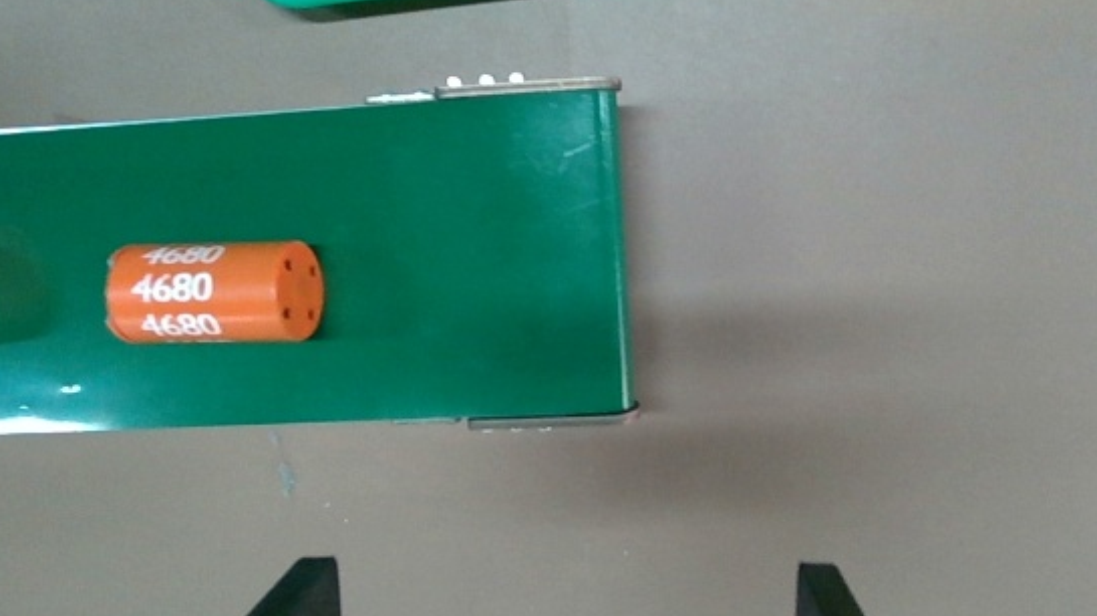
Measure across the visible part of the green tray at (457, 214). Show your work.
Actual size ~ 14.4 cm
Edges: (291, 113), (306, 419)
Apparent size = sqrt((306 - 291)**2 + (419 - 113)**2) = 306 px
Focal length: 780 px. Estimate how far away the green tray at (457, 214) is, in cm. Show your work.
Distance from the camera = focal length * actual size / apparent size = 780 * 14.4 / 306 = 36.7 cm
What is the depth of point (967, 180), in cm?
40.8
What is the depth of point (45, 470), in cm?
47.2
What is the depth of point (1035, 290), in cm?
41.7
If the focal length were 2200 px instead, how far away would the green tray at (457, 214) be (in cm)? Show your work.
Distance from the camera = focal length * actual size / apparent size = 2200 * 14.4 / 306 = 103.5 cm
